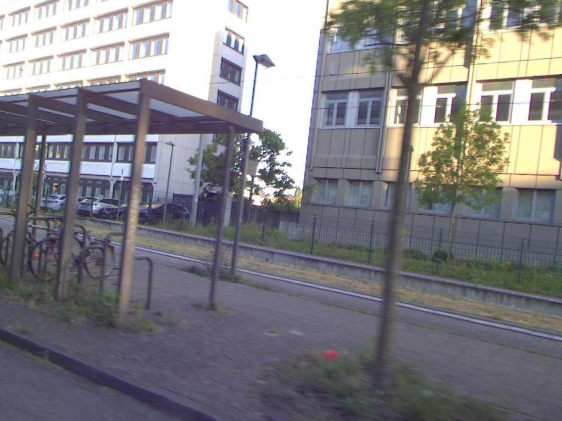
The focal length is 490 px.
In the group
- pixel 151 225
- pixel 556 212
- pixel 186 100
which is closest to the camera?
pixel 186 100

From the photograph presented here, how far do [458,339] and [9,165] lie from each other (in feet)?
196

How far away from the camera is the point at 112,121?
7909mm

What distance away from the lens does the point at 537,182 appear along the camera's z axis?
25.4 metres

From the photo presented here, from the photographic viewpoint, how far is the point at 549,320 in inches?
535

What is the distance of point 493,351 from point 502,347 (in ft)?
1.64

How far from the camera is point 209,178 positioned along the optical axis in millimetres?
31309

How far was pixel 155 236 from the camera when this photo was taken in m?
23.0

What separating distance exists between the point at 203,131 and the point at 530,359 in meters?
5.55

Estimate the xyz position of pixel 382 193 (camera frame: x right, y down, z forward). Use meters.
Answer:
(5.70, -0.96, 29.23)

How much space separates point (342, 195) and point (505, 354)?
2373 centimetres

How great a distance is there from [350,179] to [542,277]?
513 inches

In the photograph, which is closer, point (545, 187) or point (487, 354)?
point (487, 354)

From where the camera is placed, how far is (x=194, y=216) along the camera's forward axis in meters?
27.8

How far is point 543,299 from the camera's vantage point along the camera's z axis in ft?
50.7

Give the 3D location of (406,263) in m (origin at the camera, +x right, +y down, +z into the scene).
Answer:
(1.02, 0.43, 4.21)

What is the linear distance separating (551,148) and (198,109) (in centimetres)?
2366

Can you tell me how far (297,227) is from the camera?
2879cm

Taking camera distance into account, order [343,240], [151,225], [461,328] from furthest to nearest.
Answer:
[343,240]
[151,225]
[461,328]

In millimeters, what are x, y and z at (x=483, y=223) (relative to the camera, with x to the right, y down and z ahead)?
(10110, 666, 26452)

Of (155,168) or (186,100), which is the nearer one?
(186,100)

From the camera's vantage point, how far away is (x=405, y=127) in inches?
165

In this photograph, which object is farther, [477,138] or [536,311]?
[477,138]
